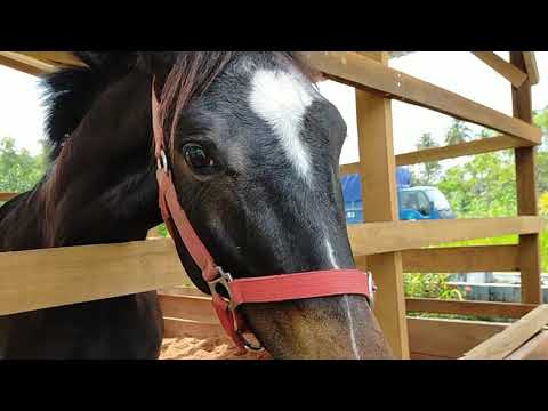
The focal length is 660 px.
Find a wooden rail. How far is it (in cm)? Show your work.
Location: (414, 93)
Opposite edges: (305, 54), (540, 136)
Apparent size = √((540 - 305)² + (136 - 54)²) = 249 px
True size ≈ 100.1 cm
Depth = focal length · true size / apparent size = 660 · 100.1 / 249 = 265.3 cm
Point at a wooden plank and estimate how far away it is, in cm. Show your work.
Location: (381, 210)
Opposite edges: (377, 55), (397, 356)
Apparent size = √((397 - 377)² + (356 - 55)²) = 302 px
True size ≈ 120.9 cm
Depth = focal length · true size / apparent size = 660 · 120.9 / 302 = 264.2 cm
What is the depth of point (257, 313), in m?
1.844
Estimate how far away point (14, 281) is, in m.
1.780
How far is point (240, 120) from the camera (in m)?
1.870
